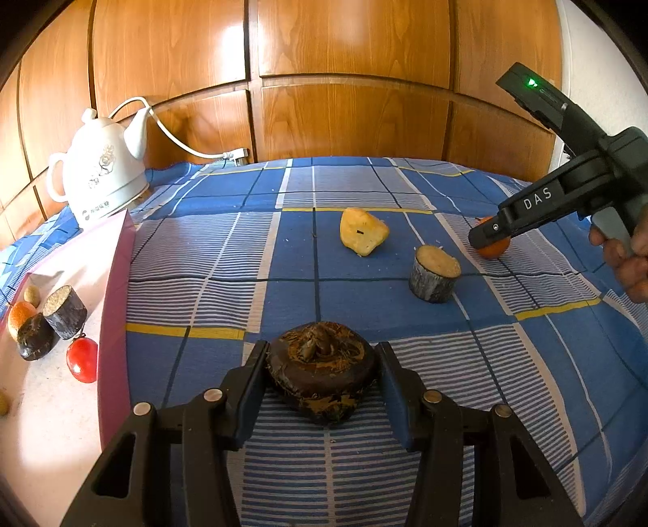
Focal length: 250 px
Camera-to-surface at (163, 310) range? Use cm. Measured from the camera, the surface at (163, 310) is 14.0 cm away.
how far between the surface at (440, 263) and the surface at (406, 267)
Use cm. A straight line from the surface at (440, 263) to the surface at (406, 267) would be 3.6 cm long.
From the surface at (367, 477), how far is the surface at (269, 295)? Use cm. The straight-line distance between the surface at (367, 477) and the surface at (269, 295) is 11.7 cm.
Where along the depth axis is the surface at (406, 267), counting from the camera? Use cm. The depth of the surface at (406, 267) is 17.9 cm.
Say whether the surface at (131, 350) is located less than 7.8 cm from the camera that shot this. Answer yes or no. no
